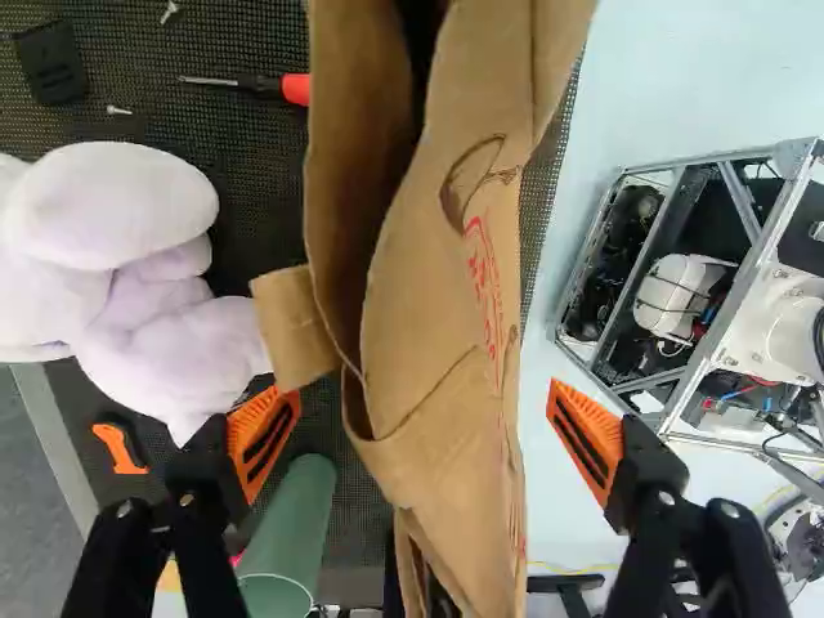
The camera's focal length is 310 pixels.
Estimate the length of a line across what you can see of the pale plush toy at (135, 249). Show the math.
Actual size ≈ 21.1 cm
Opposite edges: (135, 144), (135, 410)
Size in the image = 410 − 144 = 266 px
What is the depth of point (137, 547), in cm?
9.4
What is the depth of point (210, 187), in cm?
27.9
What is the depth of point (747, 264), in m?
0.49
